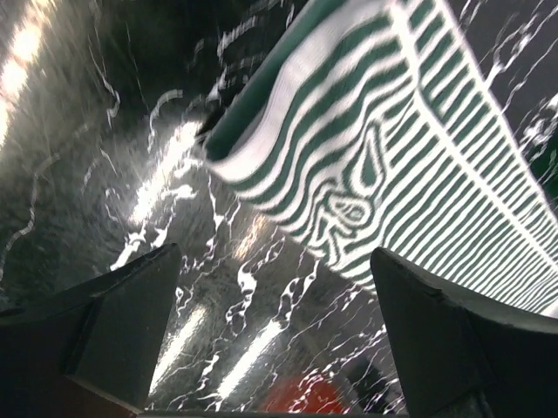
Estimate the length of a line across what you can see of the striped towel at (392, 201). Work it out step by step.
True span ≈ 19.7 cm
Opposite edges: (338, 272), (484, 83)
Span in pixels = sqrt((484 - 338)^2 + (272 - 83)^2) = 239 px
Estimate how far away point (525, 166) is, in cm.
34.9
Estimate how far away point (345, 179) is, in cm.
25.9
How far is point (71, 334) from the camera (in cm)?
7.1
